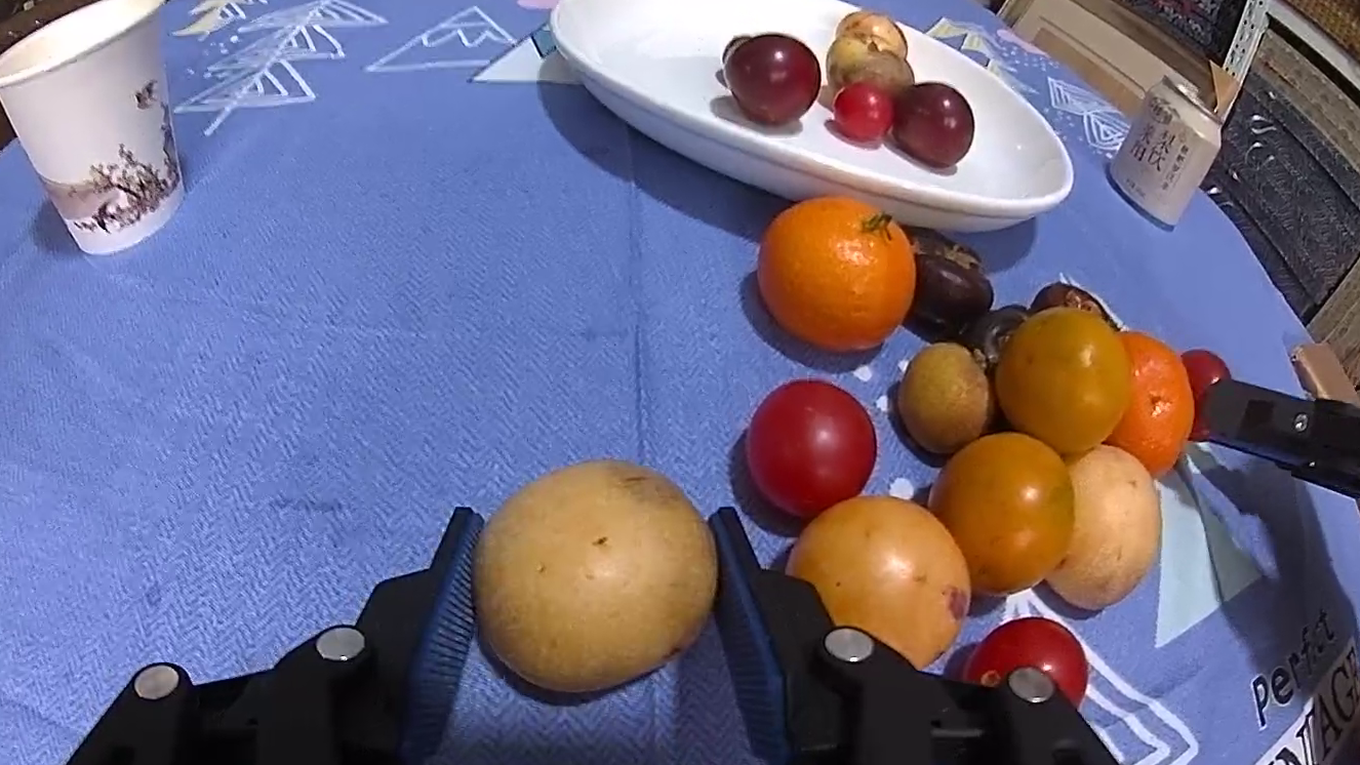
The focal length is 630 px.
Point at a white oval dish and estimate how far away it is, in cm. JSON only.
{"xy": [644, 43], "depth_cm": 29.4}
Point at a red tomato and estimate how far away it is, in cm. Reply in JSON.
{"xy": [809, 446], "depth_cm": 12.5}
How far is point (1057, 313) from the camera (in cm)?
12.6
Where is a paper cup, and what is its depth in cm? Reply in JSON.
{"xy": [103, 127], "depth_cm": 15.1}
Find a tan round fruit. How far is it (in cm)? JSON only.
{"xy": [599, 557], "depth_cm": 9.8}
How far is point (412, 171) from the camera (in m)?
0.22
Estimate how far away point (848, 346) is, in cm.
16.3
